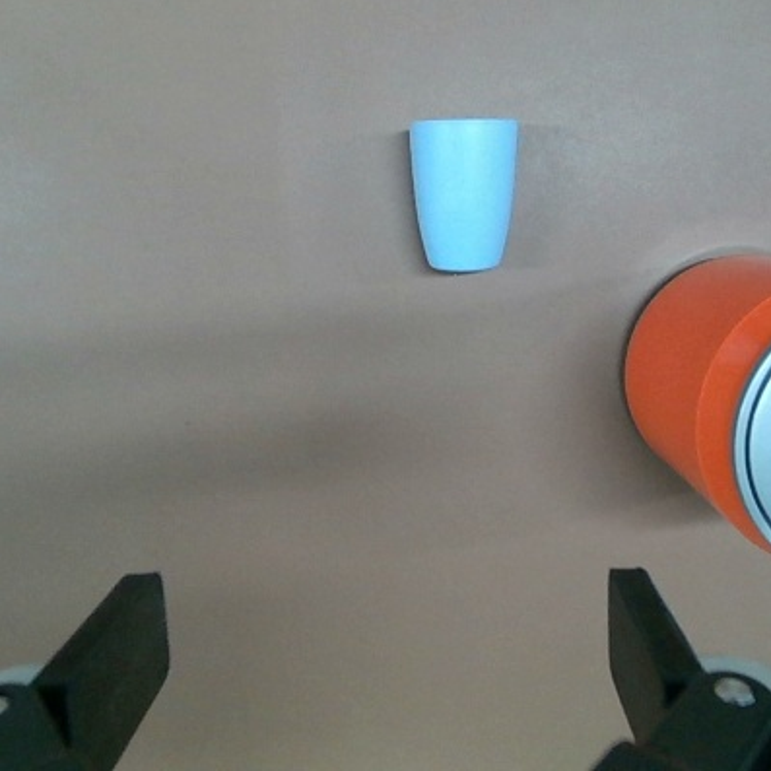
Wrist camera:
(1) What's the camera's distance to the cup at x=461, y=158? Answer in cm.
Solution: 51.7 cm or so.
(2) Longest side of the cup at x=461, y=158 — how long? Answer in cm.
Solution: I make the cup at x=461, y=158 about 10.9 cm.
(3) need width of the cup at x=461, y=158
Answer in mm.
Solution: Somewhere near 70 mm.
